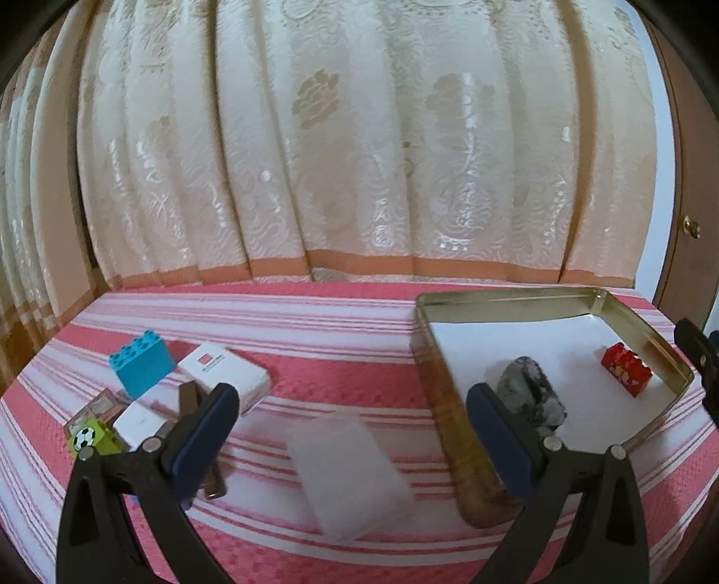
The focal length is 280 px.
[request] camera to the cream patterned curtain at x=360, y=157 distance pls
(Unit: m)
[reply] 0.307 m
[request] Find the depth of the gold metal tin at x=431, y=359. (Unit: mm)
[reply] 193 mm
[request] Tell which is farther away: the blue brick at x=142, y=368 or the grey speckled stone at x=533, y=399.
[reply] the blue brick
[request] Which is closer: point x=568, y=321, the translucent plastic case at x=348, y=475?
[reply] the translucent plastic case at x=348, y=475
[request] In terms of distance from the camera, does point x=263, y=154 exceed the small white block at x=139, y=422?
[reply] yes
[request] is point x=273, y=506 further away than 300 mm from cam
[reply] no
